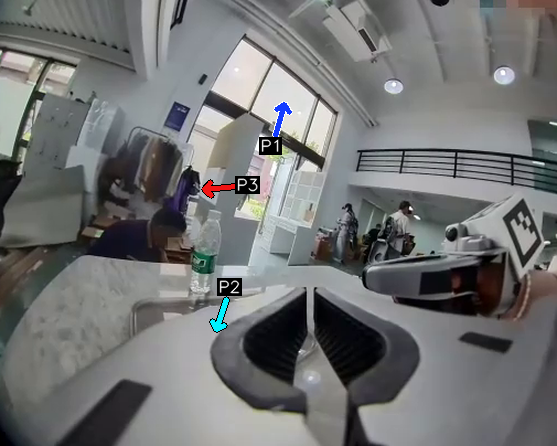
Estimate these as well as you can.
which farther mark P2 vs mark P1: Mark P1.
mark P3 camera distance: 2.30 metres.
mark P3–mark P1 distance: 3.08 metres.
